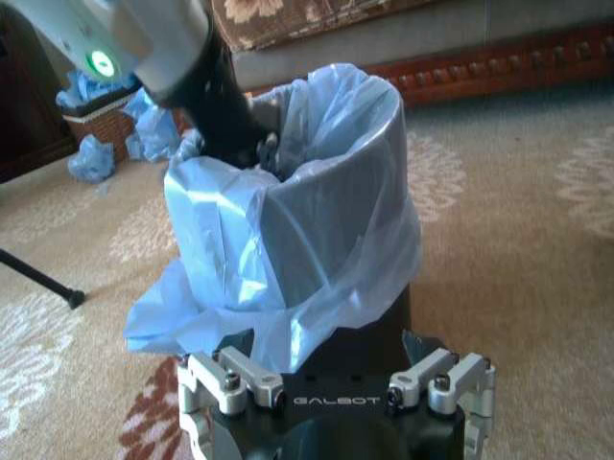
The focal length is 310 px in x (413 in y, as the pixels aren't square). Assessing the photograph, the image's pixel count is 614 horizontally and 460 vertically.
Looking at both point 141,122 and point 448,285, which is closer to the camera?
point 448,285

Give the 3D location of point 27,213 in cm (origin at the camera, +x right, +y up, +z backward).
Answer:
(-110.9, 6.3, -121.1)

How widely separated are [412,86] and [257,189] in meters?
0.675

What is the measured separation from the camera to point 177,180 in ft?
0.873

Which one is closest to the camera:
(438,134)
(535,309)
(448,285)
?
(535,309)

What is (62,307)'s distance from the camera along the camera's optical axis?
69.0 cm

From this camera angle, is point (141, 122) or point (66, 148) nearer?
point (141, 122)

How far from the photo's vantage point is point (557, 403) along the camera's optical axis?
0.330m

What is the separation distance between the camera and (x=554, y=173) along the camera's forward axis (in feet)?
1.945

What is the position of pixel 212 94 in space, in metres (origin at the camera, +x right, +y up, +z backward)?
(-0.089, 0.096, -0.282)

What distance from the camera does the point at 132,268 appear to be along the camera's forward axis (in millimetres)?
735

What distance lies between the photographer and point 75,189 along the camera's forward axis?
127.9 centimetres

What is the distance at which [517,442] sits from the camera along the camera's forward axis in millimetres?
316

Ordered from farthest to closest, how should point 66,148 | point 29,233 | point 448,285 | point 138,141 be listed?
point 66,148 > point 138,141 > point 29,233 > point 448,285

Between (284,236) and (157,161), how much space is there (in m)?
1.210

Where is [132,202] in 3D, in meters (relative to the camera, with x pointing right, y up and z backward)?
(-0.586, 0.080, -1.024)

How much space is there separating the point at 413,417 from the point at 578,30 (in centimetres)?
80.9

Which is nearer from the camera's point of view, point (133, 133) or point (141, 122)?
point (141, 122)

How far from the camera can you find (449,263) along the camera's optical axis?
0.505 metres

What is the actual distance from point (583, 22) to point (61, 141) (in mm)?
2298

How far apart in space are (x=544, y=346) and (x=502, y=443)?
11.9 centimetres

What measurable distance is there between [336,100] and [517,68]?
56.7cm

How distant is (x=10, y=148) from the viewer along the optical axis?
66.70 inches
